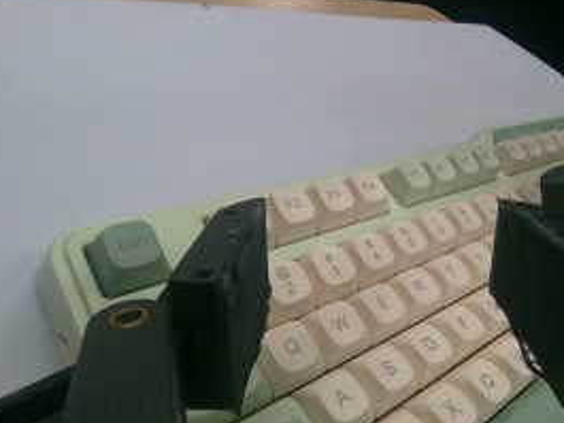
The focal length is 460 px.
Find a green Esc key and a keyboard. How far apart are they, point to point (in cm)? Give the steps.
Green Esc key: at (126, 256), depth ≈ 12.7 cm
Keyboard: at (394, 396), depth ≈ 13.2 cm
Gap across the image ≈ 8.5 cm
Depth gap = 13.2 - 12.7 = 0.5 cm
Total distance = √(gap across the image² + depth gap²) = √(8.5² + 0.5²) = 8.5 cm
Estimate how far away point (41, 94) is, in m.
0.22
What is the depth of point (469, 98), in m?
0.40
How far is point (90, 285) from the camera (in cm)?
12.7
